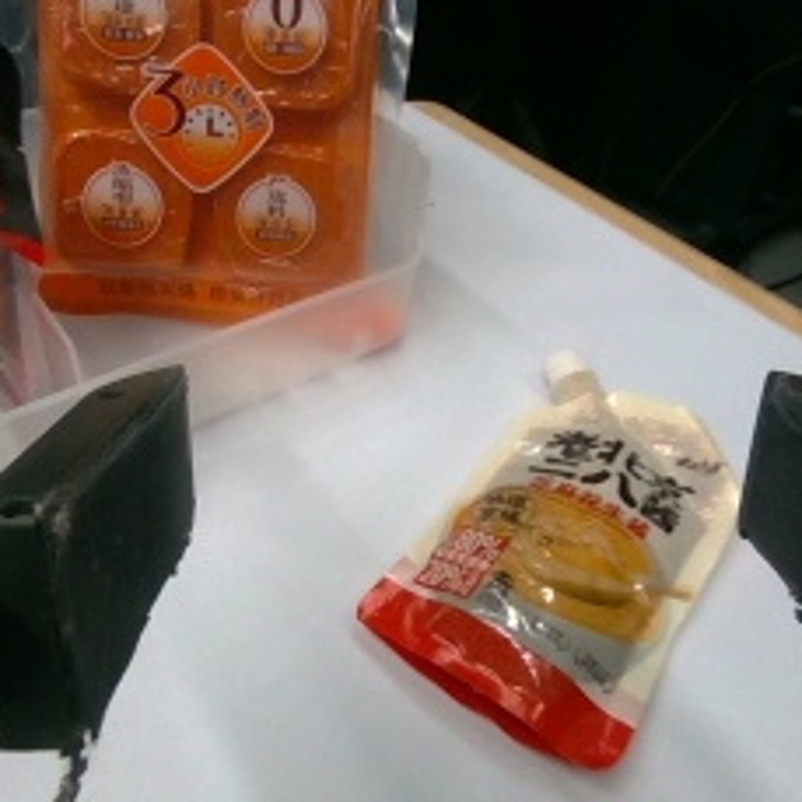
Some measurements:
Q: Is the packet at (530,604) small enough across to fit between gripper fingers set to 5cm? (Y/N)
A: N
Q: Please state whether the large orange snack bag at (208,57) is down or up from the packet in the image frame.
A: up
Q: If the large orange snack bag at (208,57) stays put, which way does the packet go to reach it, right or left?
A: left
